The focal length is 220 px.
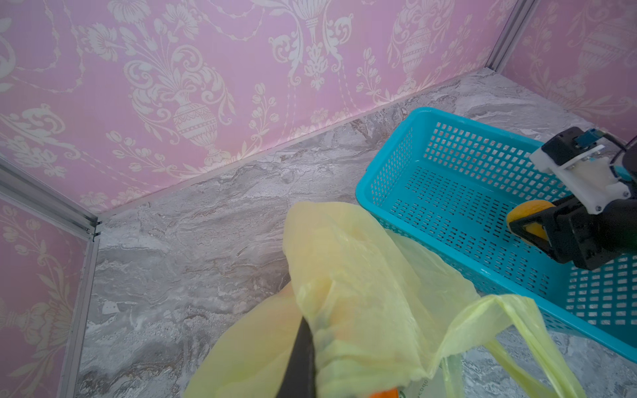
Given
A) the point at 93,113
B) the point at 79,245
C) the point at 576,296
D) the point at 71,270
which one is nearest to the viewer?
the point at 576,296

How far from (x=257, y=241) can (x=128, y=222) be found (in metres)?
0.303

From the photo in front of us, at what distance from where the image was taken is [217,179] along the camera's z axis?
53.3 cm

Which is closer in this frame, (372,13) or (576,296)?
(576,296)

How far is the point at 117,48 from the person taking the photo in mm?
349

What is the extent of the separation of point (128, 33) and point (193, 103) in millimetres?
129

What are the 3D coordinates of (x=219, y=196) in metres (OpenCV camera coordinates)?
(-0.217, 0.004, 0.504)

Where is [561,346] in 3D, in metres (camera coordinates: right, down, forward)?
(0.334, 0.193, 0.305)

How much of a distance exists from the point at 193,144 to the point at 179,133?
3.6 cm

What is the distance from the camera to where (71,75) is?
0.349 metres

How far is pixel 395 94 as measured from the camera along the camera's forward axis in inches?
25.30

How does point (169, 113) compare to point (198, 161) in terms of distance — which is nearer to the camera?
point (169, 113)

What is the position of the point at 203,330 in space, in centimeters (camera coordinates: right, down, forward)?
(-18.0, 20.2, 35.7)

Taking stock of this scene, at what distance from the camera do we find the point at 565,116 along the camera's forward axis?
54.2cm

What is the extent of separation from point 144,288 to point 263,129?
1.271 feet

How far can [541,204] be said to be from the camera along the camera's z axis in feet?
1.111

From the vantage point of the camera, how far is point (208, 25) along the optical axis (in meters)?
0.373

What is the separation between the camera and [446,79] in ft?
2.262

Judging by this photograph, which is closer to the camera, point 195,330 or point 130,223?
point 195,330

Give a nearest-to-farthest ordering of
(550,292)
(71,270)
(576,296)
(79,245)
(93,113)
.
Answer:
(576,296) → (550,292) → (93,113) → (71,270) → (79,245)

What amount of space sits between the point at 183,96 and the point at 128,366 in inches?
17.03

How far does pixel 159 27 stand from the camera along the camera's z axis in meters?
0.351

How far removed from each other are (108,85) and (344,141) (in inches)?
18.23
